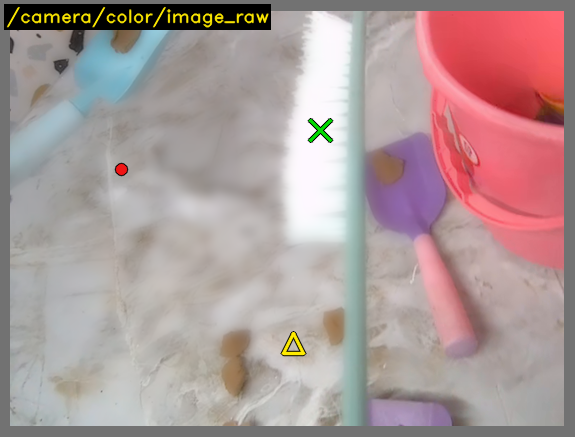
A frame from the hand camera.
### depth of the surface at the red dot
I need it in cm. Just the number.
61.2

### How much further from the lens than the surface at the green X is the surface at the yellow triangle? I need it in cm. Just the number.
29.2

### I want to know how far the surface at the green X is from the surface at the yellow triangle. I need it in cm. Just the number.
31.4

